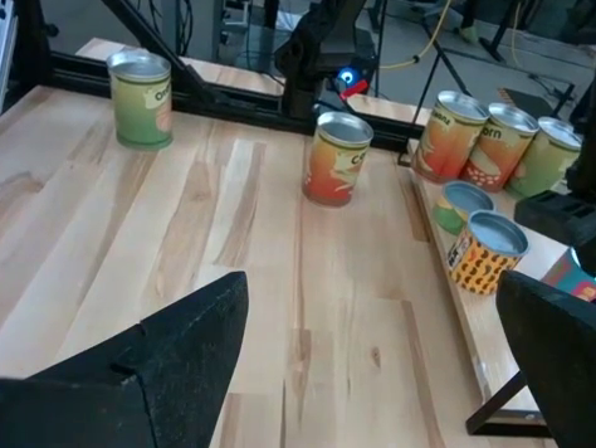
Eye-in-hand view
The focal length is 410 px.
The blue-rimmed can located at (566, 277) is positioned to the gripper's right.
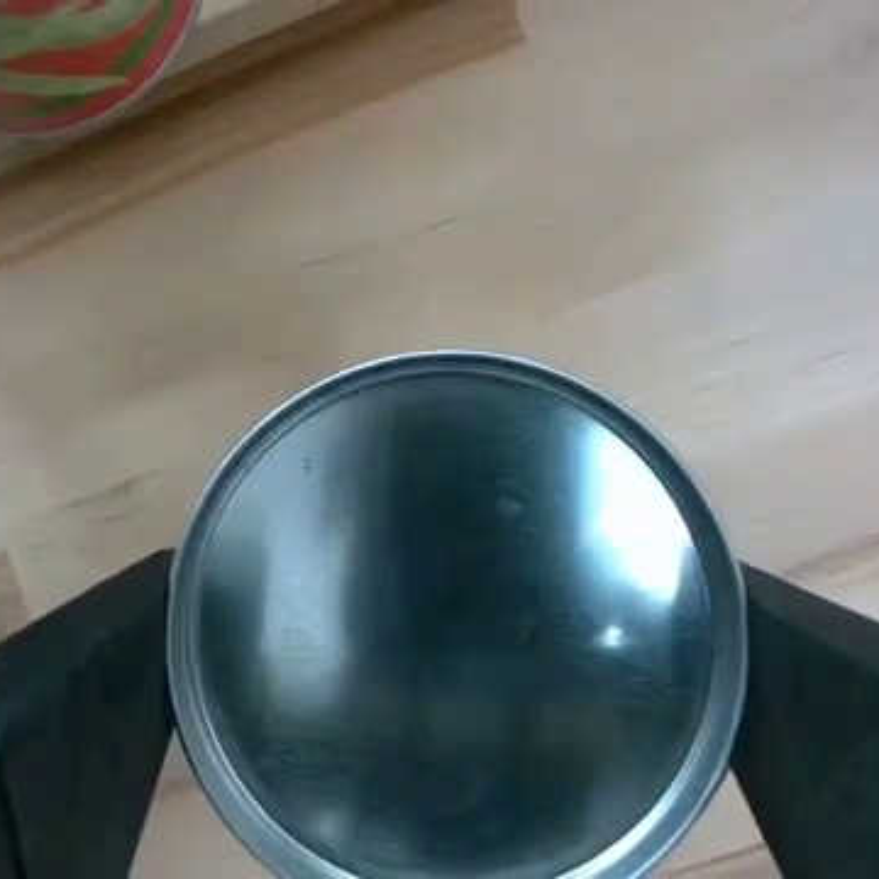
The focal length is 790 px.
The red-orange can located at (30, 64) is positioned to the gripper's left.
